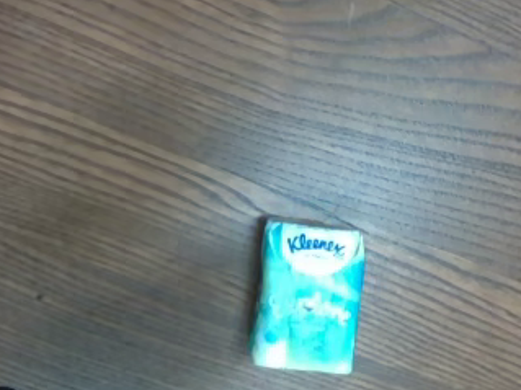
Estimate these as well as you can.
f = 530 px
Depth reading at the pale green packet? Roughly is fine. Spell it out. Twenty-seven centimetres
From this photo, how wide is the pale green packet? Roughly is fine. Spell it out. Five centimetres
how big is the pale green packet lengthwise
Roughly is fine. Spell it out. Seven centimetres
